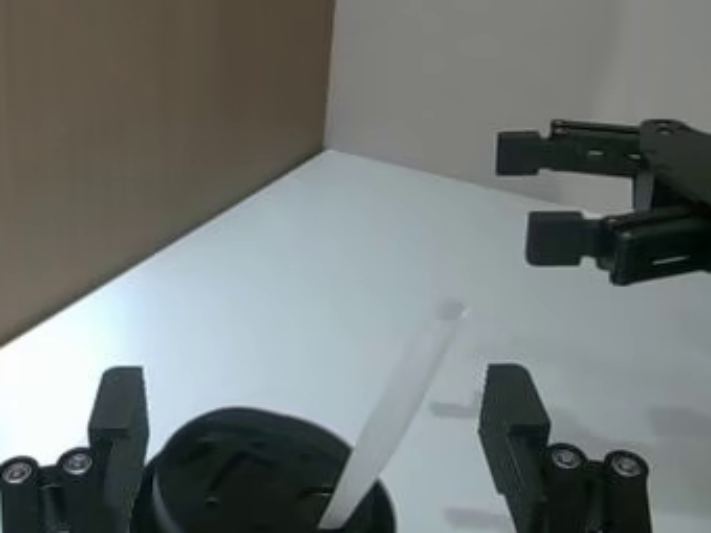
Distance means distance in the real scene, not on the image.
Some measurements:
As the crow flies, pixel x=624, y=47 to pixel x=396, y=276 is 29 cm.
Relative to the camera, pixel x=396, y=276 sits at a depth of 66 cm.
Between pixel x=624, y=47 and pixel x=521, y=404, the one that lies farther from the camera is pixel x=624, y=47.
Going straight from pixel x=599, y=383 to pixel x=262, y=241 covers 29 cm.
